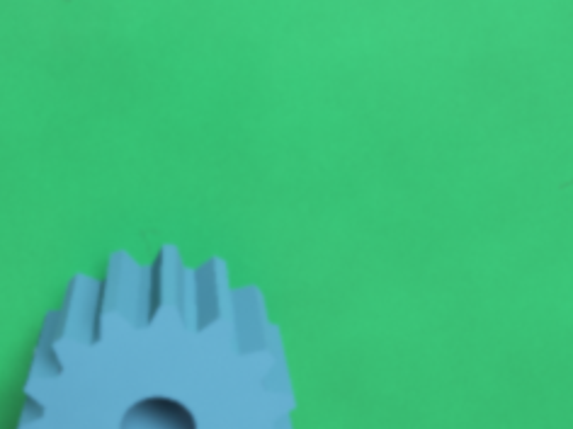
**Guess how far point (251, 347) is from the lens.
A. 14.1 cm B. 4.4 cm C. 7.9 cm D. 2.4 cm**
A. 14.1 cm

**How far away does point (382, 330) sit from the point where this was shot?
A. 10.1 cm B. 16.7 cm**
B. 16.7 cm

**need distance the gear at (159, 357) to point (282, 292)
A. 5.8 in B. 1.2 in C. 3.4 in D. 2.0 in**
B. 1.2 in

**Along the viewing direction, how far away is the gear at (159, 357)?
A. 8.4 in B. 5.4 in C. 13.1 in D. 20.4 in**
B. 5.4 in

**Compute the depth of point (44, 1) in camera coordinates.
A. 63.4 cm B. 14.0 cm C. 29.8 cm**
B. 14.0 cm

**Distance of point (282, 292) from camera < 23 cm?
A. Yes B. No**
A. Yes

